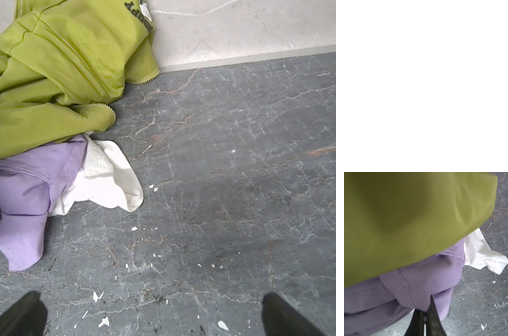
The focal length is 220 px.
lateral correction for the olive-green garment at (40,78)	left
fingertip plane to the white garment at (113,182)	15.7 centimetres
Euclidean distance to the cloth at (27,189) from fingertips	21.2 centimetres
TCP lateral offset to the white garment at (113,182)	left 4.1 centimetres
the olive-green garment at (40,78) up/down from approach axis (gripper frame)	up 6.3 centimetres
